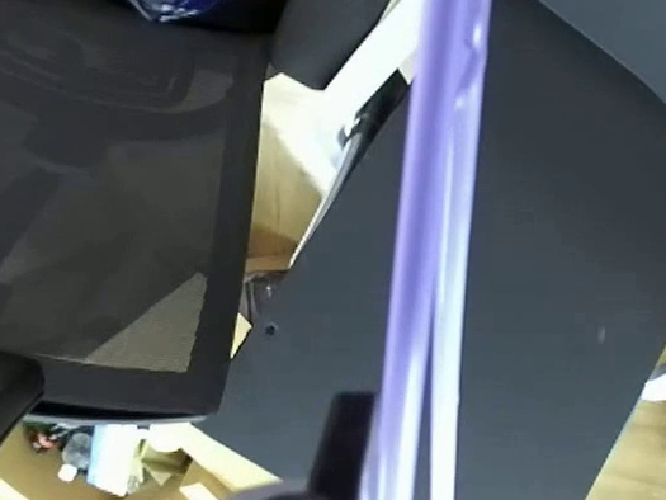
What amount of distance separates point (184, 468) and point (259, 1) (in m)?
1.46

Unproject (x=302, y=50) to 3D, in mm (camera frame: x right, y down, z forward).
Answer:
(-27, -197, 959)

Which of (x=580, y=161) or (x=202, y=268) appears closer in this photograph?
(x=202, y=268)

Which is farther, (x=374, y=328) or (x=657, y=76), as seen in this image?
(x=374, y=328)

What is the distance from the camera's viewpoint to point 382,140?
3.226ft

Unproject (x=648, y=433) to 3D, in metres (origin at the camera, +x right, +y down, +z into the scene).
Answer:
(0.791, 0.459, 2.232)

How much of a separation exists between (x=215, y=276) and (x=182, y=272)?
3.1 centimetres

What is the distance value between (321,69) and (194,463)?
4.439ft

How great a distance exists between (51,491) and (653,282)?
1.73 metres

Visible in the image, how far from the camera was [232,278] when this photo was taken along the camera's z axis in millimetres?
943

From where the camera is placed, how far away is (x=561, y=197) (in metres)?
1.05

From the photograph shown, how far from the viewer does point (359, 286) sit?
0.96m

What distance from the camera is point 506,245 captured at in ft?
3.35

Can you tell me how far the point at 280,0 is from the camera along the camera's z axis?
1.04m

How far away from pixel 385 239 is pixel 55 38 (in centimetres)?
39.5

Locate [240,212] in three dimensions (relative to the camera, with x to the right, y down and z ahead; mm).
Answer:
(-92, -37, 976)

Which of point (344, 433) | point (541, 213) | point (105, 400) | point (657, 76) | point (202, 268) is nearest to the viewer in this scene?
point (344, 433)

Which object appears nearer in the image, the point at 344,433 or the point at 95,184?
the point at 344,433

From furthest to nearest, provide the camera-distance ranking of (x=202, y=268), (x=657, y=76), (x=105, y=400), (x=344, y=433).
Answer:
(x=202, y=268)
(x=105, y=400)
(x=657, y=76)
(x=344, y=433)

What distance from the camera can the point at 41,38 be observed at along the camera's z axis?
102.3 centimetres

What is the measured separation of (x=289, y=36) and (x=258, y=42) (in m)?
0.10

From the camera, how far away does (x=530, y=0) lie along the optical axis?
1.03 metres

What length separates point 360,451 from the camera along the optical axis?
13.3 centimetres
